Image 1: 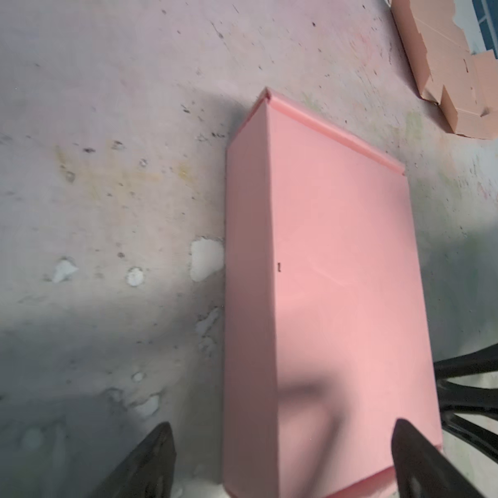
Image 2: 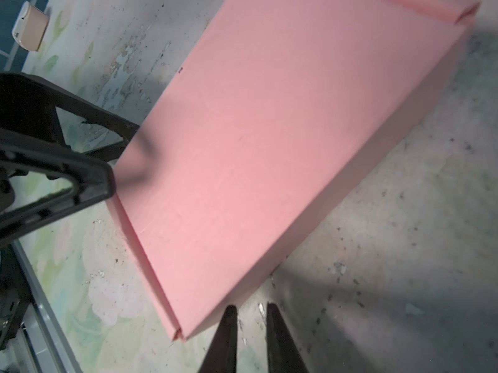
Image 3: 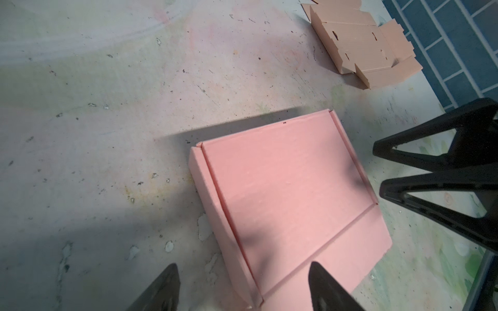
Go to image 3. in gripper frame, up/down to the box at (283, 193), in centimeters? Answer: The box at (283, 193) is 1.2 centimeters up.
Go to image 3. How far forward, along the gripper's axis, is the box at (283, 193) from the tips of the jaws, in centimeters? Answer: Close to 5.0 centimeters.
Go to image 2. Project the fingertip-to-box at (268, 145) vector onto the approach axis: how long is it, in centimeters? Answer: 2.4 centimeters in the pointing direction.
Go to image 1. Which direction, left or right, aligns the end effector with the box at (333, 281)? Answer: The box at (333, 281)? right.
